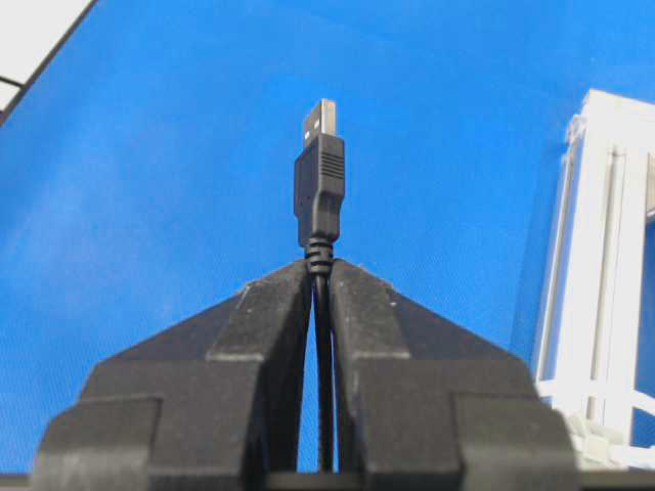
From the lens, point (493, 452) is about 7 centimetres away.
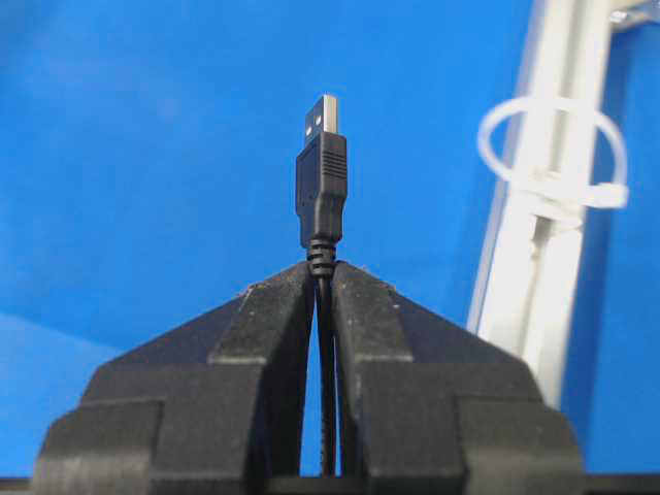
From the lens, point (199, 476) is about 6 centimetres away.
